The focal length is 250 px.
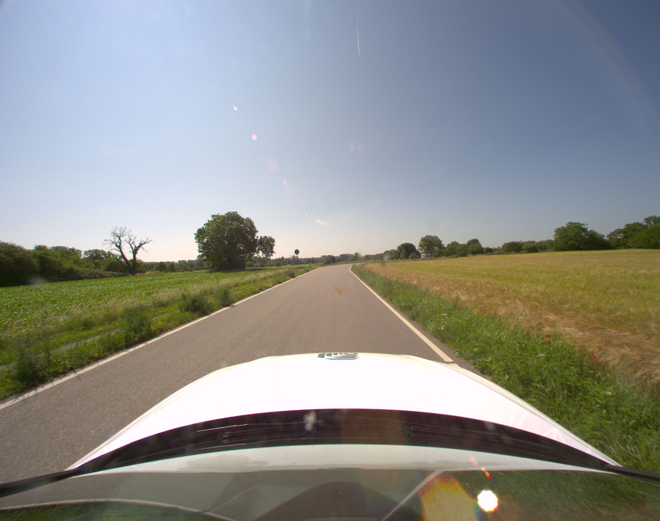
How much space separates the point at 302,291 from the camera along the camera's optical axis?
12476 mm

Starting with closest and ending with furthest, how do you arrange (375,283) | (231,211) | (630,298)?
(630,298), (375,283), (231,211)

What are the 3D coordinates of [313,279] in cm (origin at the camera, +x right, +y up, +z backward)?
(-174, -160, -1990)

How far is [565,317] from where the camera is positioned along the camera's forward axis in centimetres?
454

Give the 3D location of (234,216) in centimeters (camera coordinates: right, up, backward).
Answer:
(-2419, 1008, -5968)

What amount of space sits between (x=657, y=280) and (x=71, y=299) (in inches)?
1365

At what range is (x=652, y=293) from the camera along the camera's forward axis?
7.74 metres

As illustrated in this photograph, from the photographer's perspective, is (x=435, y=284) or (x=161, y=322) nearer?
(x=161, y=322)

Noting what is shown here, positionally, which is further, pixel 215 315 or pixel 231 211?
pixel 231 211

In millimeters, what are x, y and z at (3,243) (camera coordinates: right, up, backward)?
(-64087, 2917, -47772)

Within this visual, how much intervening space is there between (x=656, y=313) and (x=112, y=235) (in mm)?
77834

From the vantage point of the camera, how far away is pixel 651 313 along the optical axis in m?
4.83

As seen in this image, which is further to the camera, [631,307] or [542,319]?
[631,307]

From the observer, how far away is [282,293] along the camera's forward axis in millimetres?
11656

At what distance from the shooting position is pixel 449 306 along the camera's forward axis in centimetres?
609

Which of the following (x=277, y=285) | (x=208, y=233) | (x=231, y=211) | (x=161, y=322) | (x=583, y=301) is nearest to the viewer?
(x=161, y=322)

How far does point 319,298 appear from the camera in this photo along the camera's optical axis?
10138 millimetres

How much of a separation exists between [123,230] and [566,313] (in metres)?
74.2

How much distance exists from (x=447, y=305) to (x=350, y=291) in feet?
19.3

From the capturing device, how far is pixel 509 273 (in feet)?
53.7

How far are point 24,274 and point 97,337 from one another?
5845cm

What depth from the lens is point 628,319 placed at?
15.0 feet

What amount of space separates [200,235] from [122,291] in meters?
37.8
